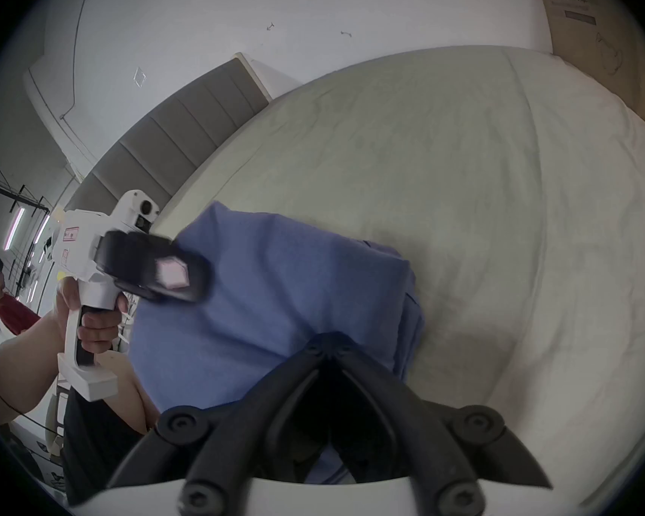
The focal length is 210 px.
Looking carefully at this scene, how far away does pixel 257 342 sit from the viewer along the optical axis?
0.123m

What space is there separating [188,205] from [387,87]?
0.537 meters

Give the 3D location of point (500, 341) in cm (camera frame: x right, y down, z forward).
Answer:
(9.0, 4.4, 7.8)

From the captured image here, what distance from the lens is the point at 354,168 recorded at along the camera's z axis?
8.27 inches

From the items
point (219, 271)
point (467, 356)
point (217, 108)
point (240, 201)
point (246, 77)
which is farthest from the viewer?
point (246, 77)

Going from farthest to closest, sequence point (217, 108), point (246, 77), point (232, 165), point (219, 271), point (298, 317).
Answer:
point (246, 77)
point (217, 108)
point (232, 165)
point (219, 271)
point (298, 317)

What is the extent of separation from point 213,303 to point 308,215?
116 mm

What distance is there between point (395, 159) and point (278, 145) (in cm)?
26.3

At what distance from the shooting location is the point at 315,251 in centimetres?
12.4

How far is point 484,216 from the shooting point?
11.7 centimetres

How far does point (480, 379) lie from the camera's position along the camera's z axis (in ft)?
0.245

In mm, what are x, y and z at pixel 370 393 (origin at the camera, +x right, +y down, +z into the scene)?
(16, 46, 63)

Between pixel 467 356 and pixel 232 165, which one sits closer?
pixel 467 356

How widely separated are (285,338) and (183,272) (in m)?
0.083

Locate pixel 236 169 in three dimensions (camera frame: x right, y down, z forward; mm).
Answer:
(-188, -190, 414)

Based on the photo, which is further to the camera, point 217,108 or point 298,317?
point 217,108

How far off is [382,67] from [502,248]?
0.696 metres

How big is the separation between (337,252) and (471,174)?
131 mm

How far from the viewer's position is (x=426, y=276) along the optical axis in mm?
118

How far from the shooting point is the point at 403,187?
6.48 inches

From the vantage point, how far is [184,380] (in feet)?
0.396

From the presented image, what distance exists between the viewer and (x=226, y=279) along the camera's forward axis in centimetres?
13.9

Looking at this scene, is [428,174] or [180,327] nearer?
[180,327]
